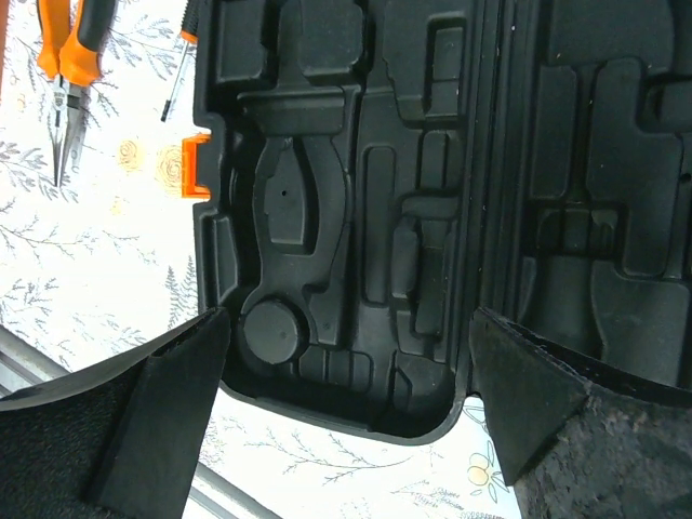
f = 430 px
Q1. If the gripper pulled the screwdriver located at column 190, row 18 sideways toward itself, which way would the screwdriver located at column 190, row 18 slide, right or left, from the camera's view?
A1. Right

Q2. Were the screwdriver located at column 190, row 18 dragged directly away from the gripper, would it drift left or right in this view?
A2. Left

